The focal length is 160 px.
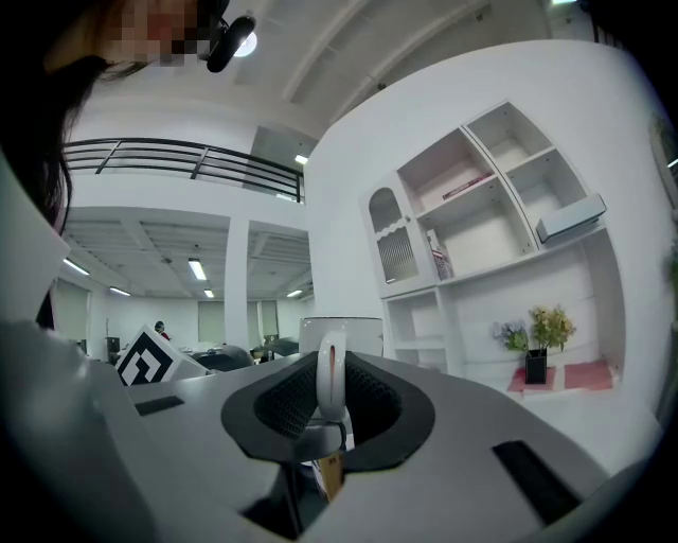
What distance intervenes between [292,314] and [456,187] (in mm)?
6898

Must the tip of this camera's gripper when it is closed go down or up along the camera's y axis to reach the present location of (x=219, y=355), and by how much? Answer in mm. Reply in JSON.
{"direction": "down", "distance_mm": 351}

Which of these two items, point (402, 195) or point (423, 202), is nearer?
point (402, 195)

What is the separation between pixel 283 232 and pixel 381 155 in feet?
4.966

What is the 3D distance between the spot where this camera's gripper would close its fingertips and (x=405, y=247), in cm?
70.7

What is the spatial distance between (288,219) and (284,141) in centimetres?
255.6

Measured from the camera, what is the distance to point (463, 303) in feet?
2.274

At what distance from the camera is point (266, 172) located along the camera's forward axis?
2232 millimetres

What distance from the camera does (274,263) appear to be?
3.528 m

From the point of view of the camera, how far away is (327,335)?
11.1 cm

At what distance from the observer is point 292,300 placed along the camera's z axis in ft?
22.115

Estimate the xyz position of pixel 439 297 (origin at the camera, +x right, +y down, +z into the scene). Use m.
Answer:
(0.413, 0.106, 0.591)

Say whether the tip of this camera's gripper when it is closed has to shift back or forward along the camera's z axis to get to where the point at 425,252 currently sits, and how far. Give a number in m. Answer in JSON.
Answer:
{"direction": "forward", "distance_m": 0.527}

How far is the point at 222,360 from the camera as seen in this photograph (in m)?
0.620

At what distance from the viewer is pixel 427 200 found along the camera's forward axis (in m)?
0.854

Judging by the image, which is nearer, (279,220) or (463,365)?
(463,365)

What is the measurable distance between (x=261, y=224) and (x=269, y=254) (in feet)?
4.392

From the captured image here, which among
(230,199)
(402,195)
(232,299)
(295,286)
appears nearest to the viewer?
(402,195)

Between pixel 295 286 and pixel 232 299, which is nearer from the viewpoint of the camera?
pixel 232 299

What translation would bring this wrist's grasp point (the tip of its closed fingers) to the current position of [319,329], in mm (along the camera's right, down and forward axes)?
(-8, -9, 11)

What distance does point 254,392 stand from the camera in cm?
5.5

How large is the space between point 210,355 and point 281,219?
1.726 m

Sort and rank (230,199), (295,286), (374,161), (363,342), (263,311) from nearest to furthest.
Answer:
(363,342) < (374,161) < (230,199) < (295,286) < (263,311)

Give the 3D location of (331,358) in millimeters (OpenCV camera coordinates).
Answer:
(-5, 56, 96)

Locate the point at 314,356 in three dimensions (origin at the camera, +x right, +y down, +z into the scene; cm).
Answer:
(-1.6, 5.7, 9.9)

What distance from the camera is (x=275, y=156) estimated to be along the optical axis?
3281 millimetres

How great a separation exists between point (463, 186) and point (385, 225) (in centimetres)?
43.2
